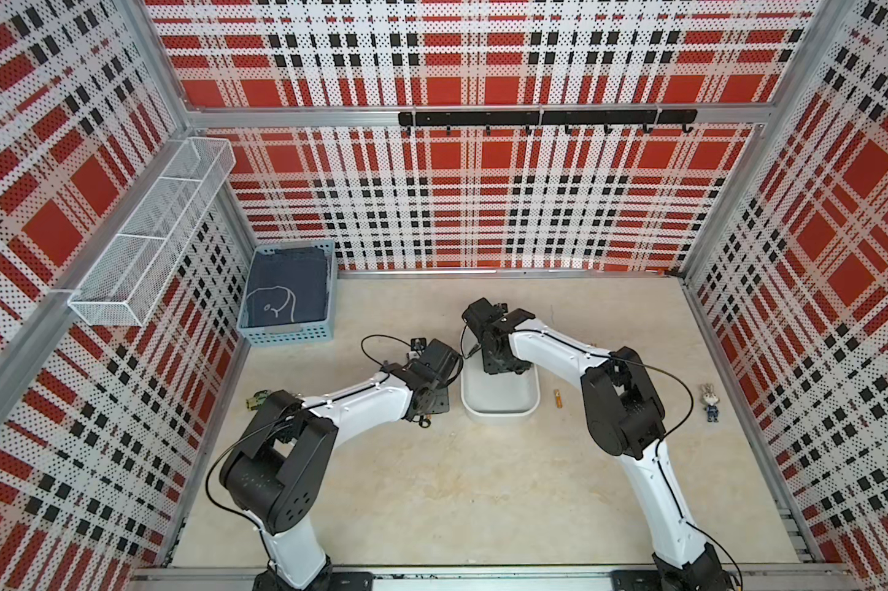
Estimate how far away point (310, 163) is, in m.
1.022
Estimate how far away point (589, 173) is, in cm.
105.9
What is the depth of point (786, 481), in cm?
92.1
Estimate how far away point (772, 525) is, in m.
0.844
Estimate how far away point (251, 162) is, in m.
1.019
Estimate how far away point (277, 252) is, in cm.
119.9
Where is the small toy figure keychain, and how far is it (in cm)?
(709, 398), 96.2 cm
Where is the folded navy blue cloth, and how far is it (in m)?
(286, 285), 1.098 m
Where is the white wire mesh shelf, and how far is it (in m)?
(123, 288), 0.694 m
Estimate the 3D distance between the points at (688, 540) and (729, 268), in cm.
72.5
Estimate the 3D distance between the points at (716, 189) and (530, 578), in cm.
95.3
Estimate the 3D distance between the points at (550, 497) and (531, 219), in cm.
67.7
